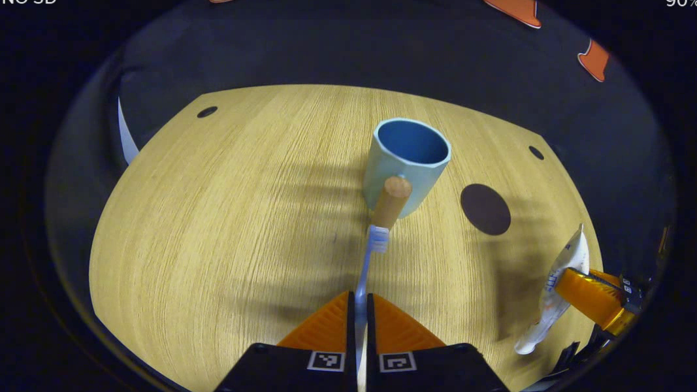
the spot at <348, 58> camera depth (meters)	0.396
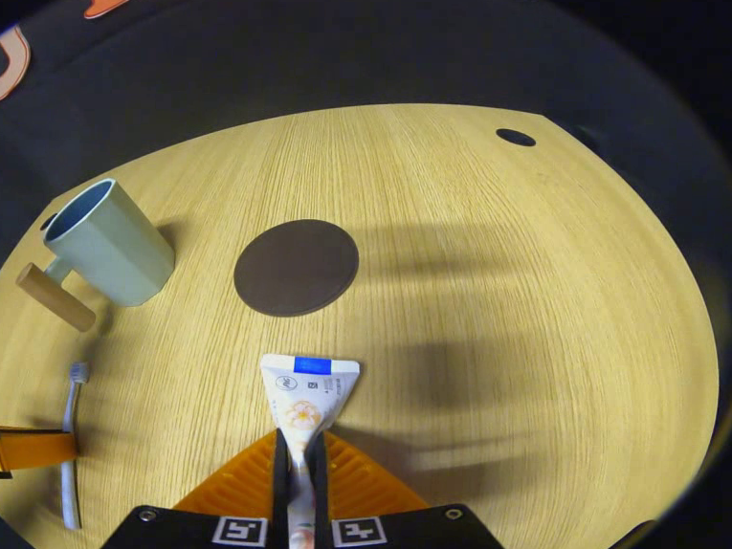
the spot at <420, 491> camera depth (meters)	0.114
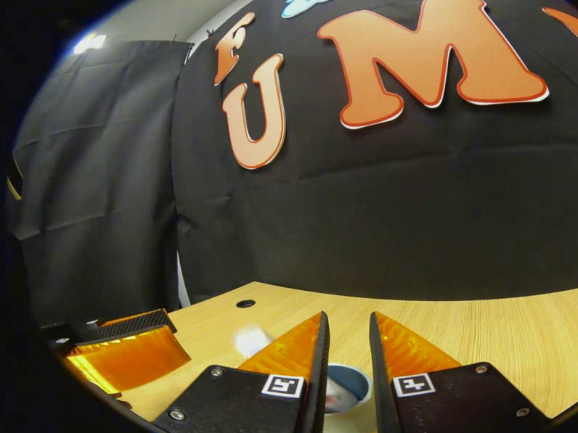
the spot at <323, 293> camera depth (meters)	0.530
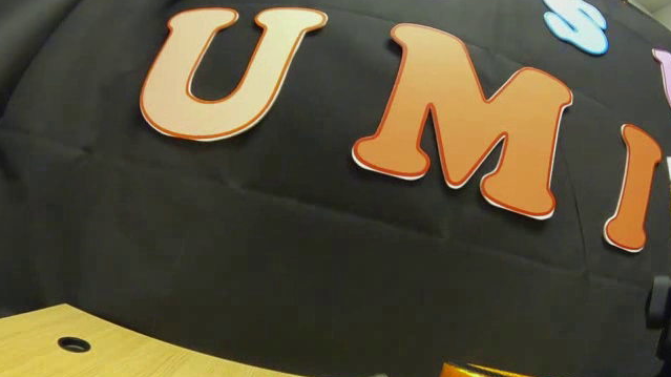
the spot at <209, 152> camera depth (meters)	0.506
